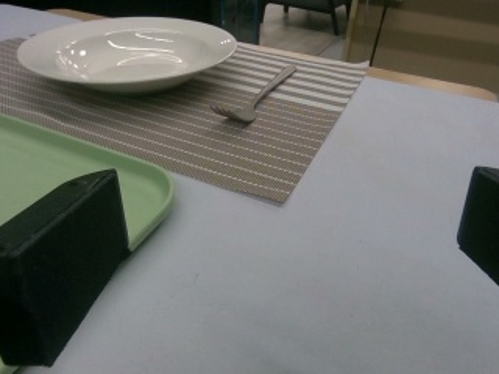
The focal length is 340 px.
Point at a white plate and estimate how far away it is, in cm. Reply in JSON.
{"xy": [133, 55], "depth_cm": 40.0}
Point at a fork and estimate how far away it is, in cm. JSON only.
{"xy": [244, 114], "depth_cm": 30.3}
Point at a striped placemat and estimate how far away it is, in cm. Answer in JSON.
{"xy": [164, 128], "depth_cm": 28.9}
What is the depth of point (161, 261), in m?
0.182
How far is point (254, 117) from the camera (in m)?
0.308
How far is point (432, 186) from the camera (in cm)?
24.4
